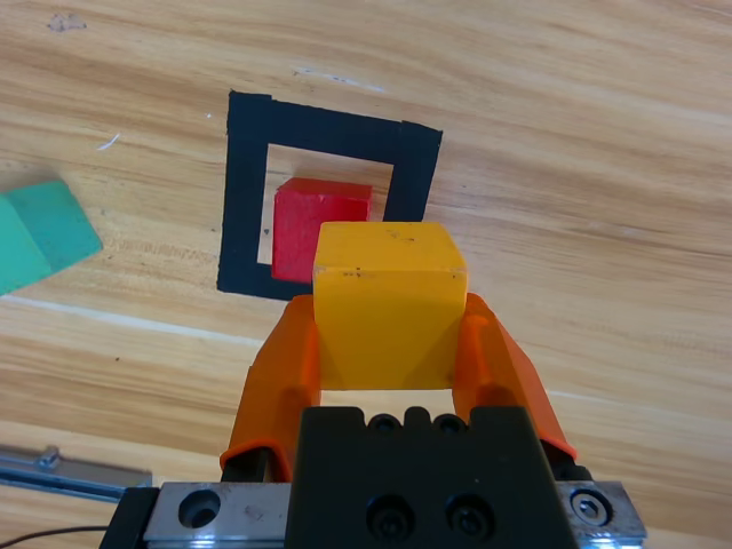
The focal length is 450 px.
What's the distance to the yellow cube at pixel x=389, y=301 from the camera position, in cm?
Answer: 12.3 cm
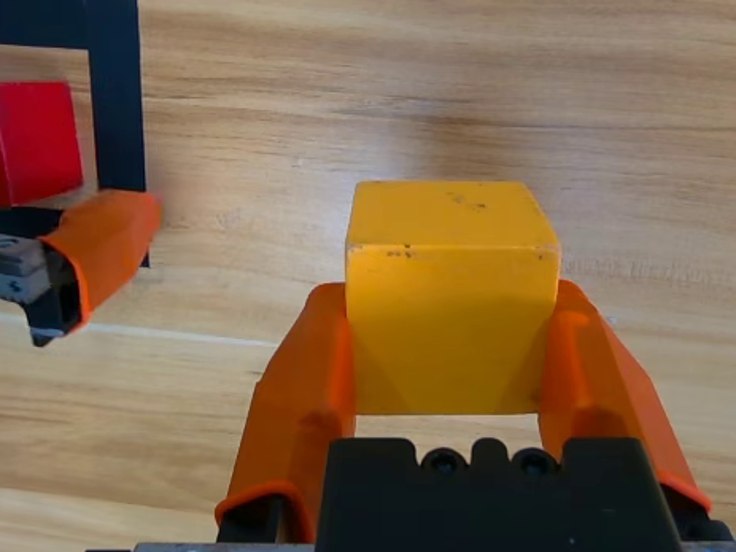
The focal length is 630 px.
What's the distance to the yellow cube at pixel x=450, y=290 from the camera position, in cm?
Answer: 12.1 cm
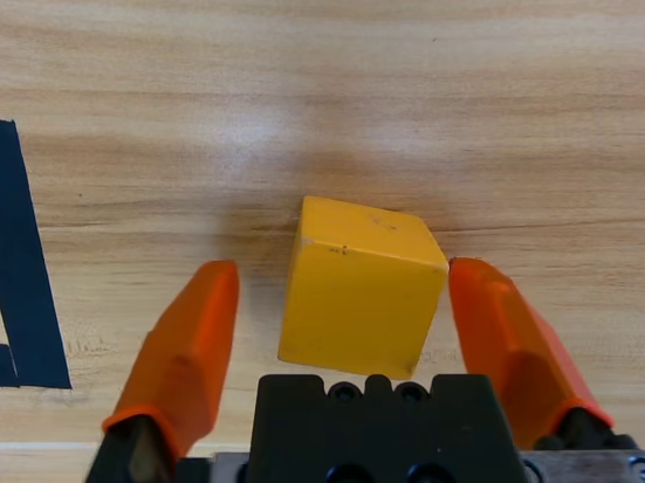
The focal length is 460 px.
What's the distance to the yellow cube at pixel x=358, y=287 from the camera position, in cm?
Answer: 12.0 cm
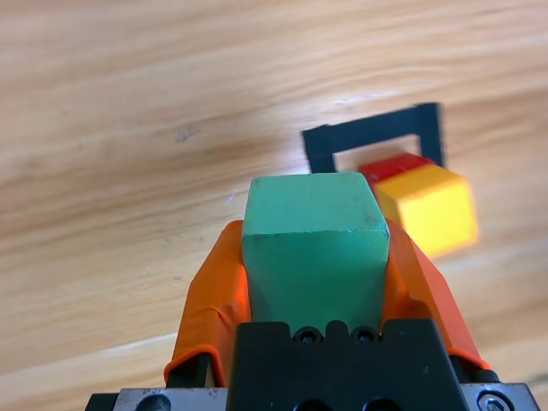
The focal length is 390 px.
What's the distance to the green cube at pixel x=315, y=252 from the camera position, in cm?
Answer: 10.7 cm
